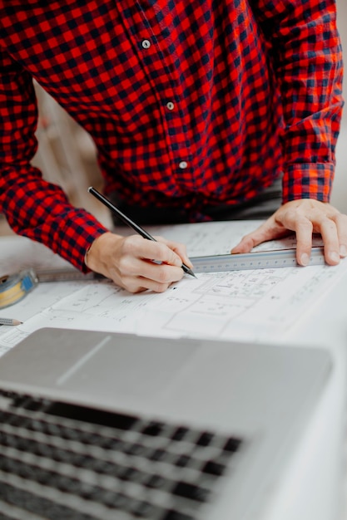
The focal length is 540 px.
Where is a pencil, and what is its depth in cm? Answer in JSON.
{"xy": [130, 222], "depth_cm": 66.4}
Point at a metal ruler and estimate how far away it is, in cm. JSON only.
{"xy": [205, 265], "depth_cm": 65.5}
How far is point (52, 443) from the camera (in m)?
0.429
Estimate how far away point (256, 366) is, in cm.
43.5
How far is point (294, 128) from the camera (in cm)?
70.4
